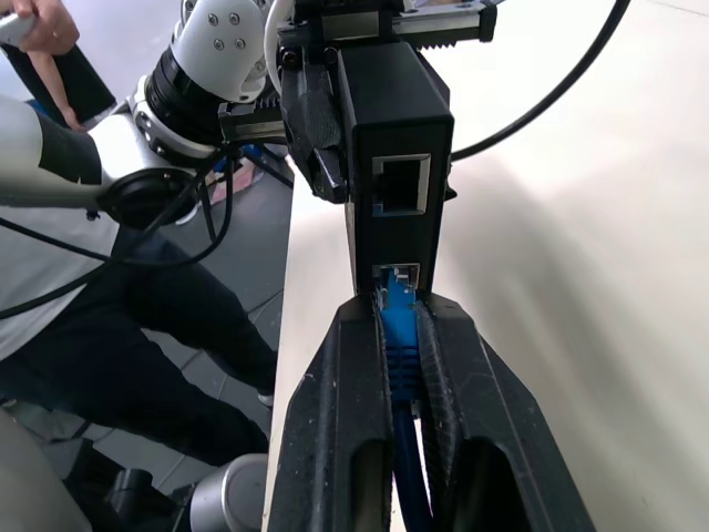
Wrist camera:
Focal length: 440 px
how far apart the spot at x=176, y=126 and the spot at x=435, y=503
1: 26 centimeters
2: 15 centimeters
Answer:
1
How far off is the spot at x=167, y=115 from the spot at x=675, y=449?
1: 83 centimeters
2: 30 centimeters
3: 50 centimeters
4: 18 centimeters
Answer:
2
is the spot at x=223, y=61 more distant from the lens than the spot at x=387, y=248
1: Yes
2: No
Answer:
1
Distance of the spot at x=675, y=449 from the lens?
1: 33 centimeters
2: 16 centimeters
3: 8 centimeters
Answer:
2
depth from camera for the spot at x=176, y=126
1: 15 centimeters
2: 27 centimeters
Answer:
2
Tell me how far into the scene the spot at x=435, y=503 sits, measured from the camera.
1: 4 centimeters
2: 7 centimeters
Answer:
2
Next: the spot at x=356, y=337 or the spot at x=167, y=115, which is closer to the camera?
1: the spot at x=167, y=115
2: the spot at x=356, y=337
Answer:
2
